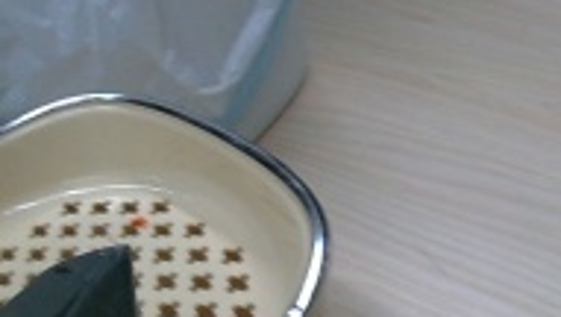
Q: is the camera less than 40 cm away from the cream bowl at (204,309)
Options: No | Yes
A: Yes
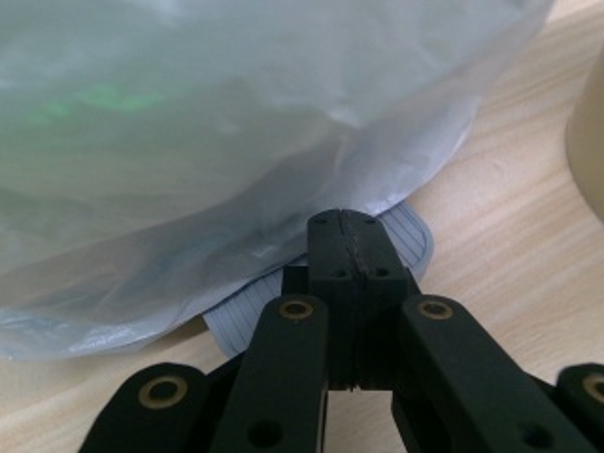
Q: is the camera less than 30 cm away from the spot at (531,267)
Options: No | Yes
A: Yes
